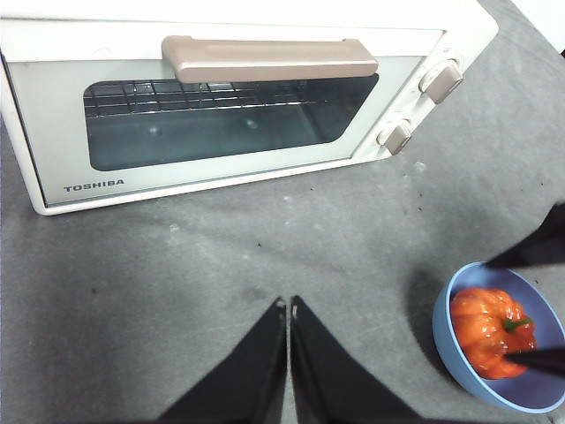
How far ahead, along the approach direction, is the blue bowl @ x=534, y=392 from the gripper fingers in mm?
176

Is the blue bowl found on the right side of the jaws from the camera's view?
yes

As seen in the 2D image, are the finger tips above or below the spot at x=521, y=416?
above

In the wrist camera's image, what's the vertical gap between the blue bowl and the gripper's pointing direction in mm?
206 down

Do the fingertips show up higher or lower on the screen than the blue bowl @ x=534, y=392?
higher

